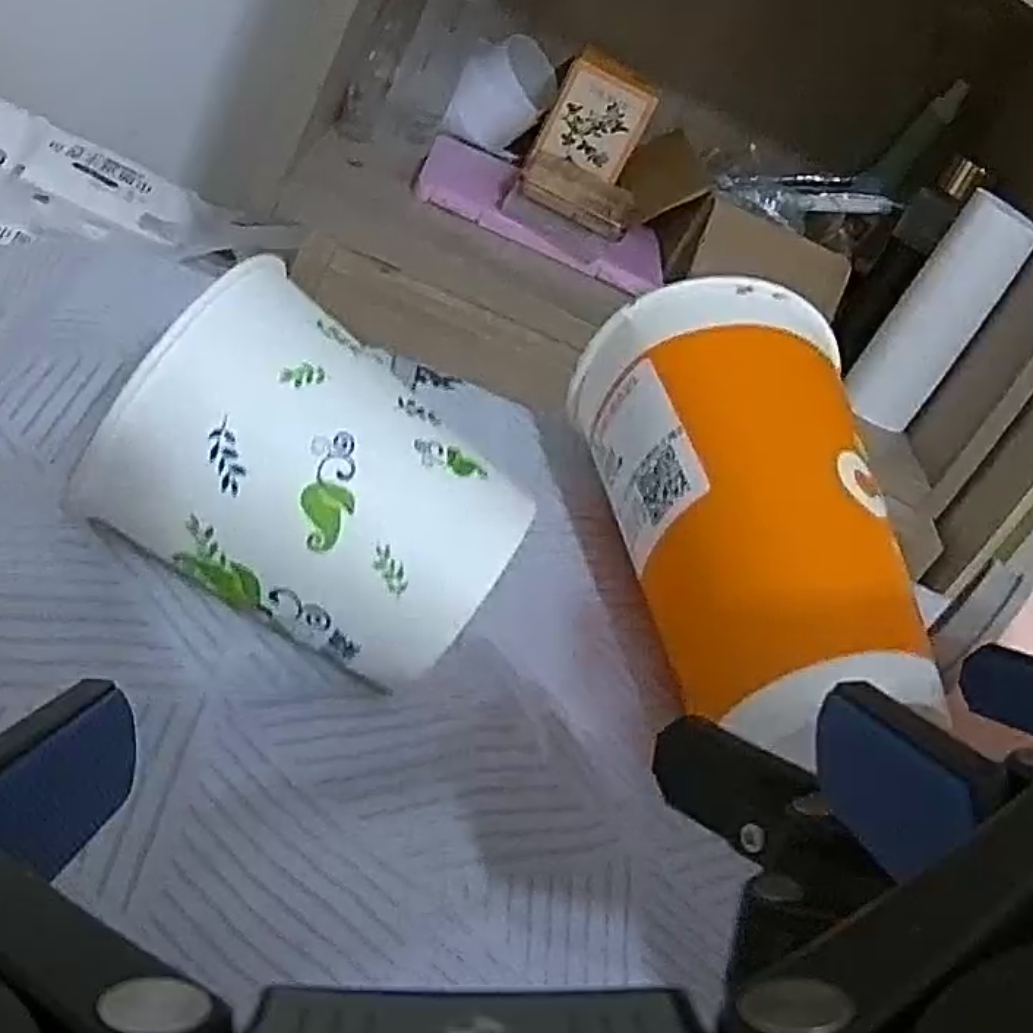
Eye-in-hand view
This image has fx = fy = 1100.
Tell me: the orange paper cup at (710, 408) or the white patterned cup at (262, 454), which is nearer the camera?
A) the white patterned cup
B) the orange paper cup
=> A) the white patterned cup
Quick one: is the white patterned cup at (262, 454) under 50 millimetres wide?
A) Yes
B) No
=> B) No
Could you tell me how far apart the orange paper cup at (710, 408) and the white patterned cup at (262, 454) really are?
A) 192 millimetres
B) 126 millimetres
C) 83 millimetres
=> B) 126 millimetres
